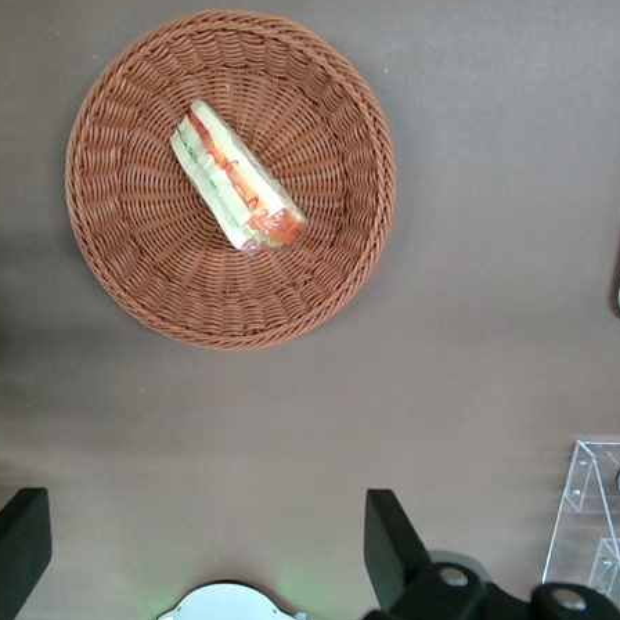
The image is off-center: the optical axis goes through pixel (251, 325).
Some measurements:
Prompt: Express the location of the sandwich relative to the camera as a 3D vector in centimeters, with the axes being x right, y down, z forward.
Response: [-1.5, -11.5, 42.8]

